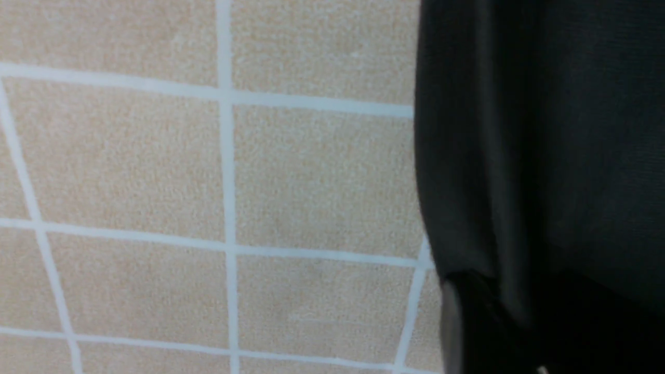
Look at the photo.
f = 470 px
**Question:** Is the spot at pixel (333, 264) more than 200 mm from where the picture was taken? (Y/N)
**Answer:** N

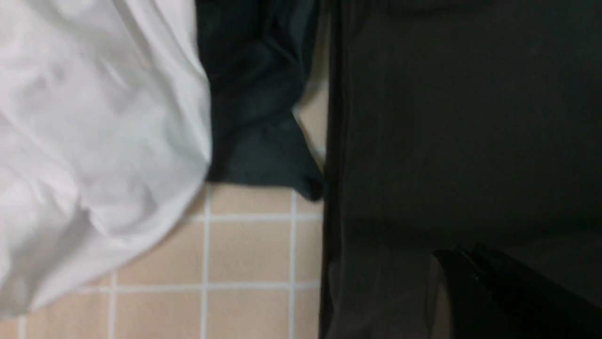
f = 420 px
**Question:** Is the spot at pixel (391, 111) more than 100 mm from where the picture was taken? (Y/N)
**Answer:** Y

